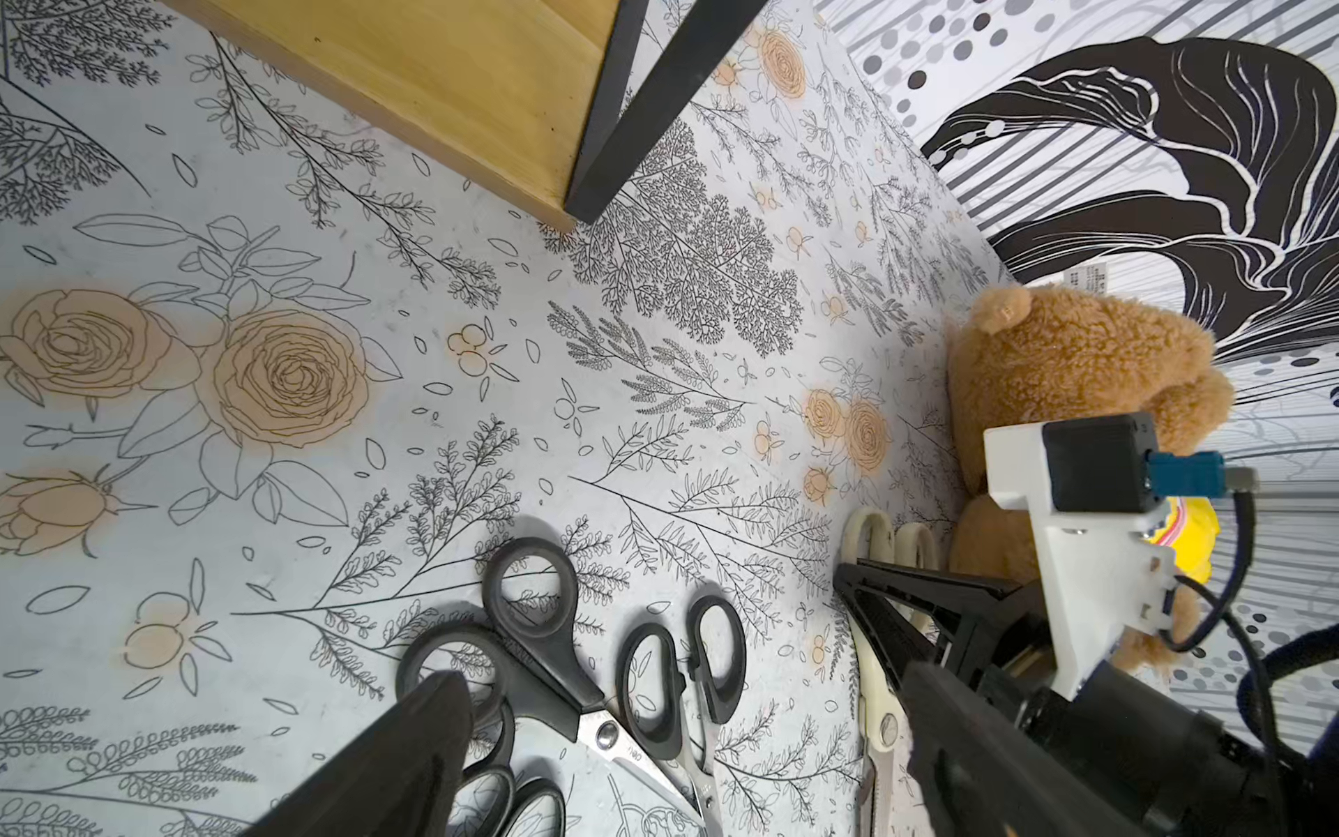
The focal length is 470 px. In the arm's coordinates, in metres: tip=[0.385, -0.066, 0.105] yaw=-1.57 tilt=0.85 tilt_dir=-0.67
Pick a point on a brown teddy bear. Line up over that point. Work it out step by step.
Brown teddy bear: at (1057, 353)
Where the gripper would land: (526, 605)
Offset right in the picture ≈ 0.280 m
Offset up in the picture ≈ 0.116 m
Picture right, in the arm's axes = (cos(yaw), sin(yaw)) = (cos(-1.57), sin(-1.57)) = (0.001, -1.000)
Picture up, in the arm's axes = (-sin(yaw), cos(yaw)) = (1.000, 0.001)
Move = offset right × picture right + offset up × picture up = 0.280 × (0.001, -1.000) + 0.116 × (1.000, 0.001) = (0.116, -0.280) m
Goal = tip + move = (0.385, -0.066) + (0.116, -0.280) = (0.501, -0.346) m
Distance to move = √(0.116² + (-0.280)²) = 0.303 m
Lined up to begin with (within 0.02 m)? 0.303 ≥ 0.02, so no
